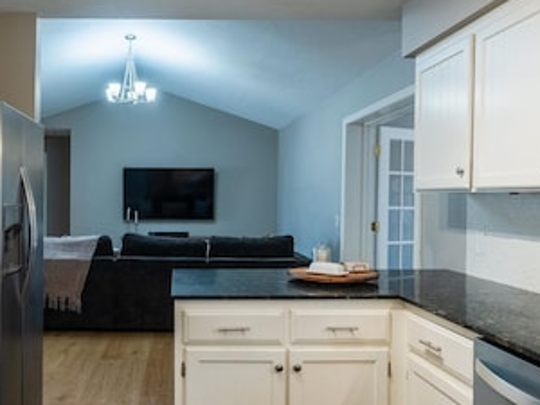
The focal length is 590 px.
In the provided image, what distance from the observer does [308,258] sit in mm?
5883

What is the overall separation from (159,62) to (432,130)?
5198mm

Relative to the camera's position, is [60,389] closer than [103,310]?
Yes

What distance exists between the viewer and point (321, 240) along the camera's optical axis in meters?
6.39

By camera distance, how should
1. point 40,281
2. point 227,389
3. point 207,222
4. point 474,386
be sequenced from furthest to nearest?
point 207,222 → point 40,281 → point 227,389 → point 474,386

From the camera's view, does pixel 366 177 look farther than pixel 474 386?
Yes

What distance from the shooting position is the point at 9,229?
7.84 ft

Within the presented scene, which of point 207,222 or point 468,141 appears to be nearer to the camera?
point 468,141

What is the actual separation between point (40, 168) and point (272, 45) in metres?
3.00

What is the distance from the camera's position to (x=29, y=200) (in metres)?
2.58

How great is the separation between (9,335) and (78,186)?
6.72 m

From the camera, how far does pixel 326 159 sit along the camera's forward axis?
6.24m

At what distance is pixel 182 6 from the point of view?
3000 millimetres

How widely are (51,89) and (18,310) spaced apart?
216 inches

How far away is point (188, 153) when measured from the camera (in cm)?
915

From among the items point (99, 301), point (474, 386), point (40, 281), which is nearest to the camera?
point (474, 386)

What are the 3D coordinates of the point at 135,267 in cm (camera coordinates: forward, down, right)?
(511, 57, -118)

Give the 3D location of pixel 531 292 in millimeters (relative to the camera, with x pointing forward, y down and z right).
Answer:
(2546, 361, 1032)

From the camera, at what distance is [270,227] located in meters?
9.23

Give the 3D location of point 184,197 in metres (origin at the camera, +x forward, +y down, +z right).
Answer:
(8.97, -0.08, -1.32)

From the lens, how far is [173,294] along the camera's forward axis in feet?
7.69

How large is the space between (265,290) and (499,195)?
1.17 meters

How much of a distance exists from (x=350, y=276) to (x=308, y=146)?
445cm
